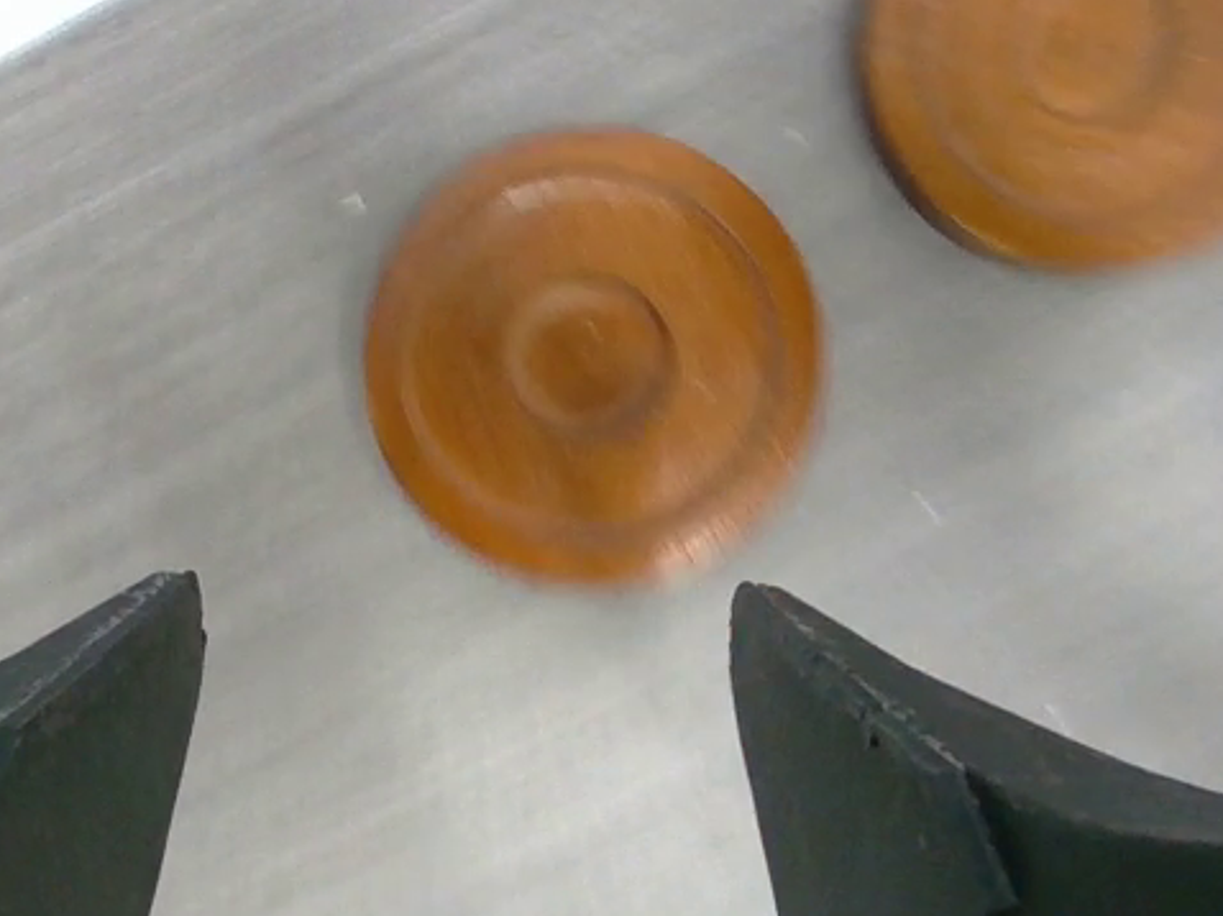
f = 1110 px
More than 0.08 metres wide: is that true of the brown wooden coaster at (589, 318)?

yes

Find the depth of the brown wooden coaster at (589, 318).

0.264 metres

